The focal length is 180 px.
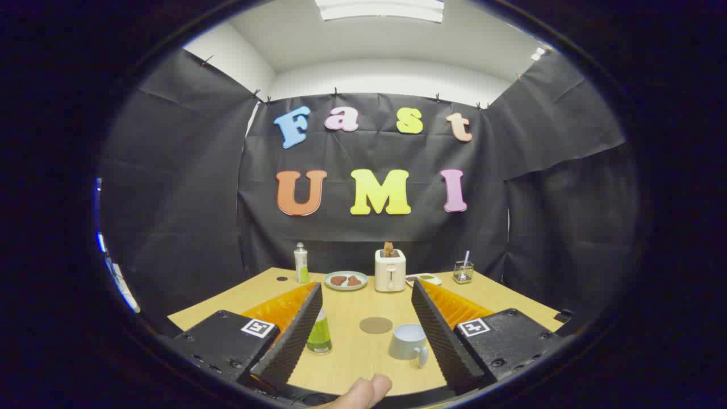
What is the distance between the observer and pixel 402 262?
0.678 metres

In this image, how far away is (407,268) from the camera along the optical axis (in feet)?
3.204

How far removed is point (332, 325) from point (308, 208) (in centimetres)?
76.7

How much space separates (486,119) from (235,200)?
1.996 metres

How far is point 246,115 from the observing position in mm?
933

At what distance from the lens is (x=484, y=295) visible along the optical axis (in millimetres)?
518

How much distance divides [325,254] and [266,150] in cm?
87.6

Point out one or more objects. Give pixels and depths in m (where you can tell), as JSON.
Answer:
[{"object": "small glass holder", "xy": [463, 271]}, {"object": "bottle", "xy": [319, 335], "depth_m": 0.250}, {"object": "wooden table", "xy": [352, 363]}, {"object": "cream toaster", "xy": [390, 270], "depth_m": 0.663}, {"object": "person", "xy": [363, 392]}, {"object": "pale grey-white cup", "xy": [410, 343]}]

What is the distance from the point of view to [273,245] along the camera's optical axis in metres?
0.963

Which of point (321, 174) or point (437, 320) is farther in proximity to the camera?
point (321, 174)

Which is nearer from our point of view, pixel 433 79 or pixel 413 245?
pixel 413 245

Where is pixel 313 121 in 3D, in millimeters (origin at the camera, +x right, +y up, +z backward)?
(-384, 701, -1105)

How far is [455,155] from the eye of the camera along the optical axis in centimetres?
108.8

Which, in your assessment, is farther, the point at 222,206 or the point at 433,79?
the point at 433,79

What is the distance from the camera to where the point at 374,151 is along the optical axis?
1.087 metres

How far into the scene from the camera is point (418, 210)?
1.028m

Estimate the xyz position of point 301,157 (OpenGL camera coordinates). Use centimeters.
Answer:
(-42.3, 36.9, -106.6)

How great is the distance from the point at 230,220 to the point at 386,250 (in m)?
0.912
